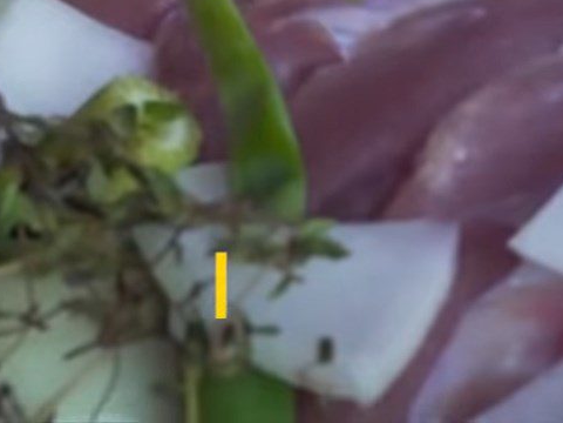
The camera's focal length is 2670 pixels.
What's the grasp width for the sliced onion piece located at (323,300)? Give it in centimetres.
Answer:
about 3.1 centimetres
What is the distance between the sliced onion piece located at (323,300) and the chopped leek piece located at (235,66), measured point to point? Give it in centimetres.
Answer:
about 6.1 centimetres
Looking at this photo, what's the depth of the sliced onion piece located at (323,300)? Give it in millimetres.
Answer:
about 499 millimetres
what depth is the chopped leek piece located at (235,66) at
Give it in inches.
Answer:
about 21.2 inches
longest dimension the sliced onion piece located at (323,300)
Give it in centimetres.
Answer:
about 5.3 centimetres
